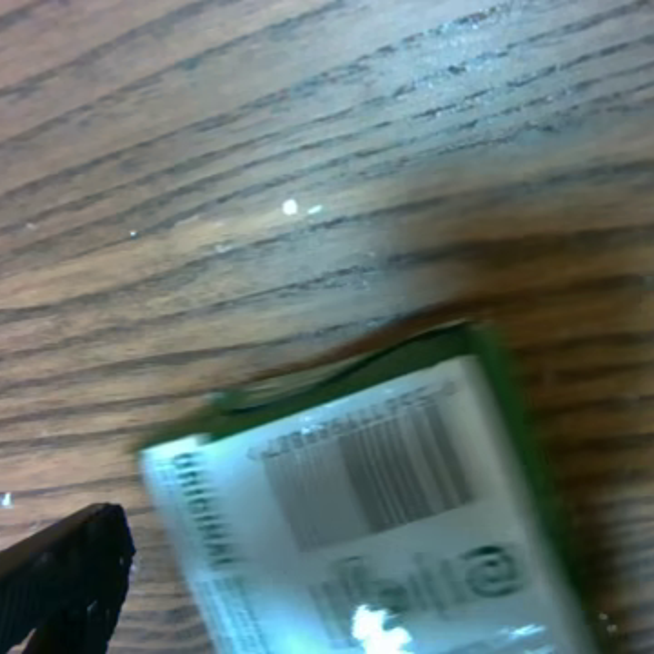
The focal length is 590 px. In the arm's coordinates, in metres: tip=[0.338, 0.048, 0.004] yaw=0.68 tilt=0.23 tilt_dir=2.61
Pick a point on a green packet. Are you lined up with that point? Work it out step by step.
Green packet: at (369, 491)
Where the gripper would land: (400, 541)
Gap right in the image ≈ -0.004 m
Gap up in the image ≈ 0.011 m
Image right, in the arm's axes = (cos(yaw), sin(yaw)) = (cos(0.68), sin(0.68)) = (0.778, 0.629)
Image up, in the arm's axes = (-sin(yaw), cos(yaw)) = (-0.629, 0.778)
Move = gap right · image right + gap up · image up = -0.004 · (0.778, 0.629) + 0.011 · (-0.629, 0.778) = (-0.010, 0.006) m
New position = tip + move = (0.338, 0.048) + (-0.010, 0.006) = (0.328, 0.054) m
Distance to move = √((-0.010)² + 0.006²) = 0.012 m
Lined up (within 0.02 m)? 0.012 < 0.02, so yes
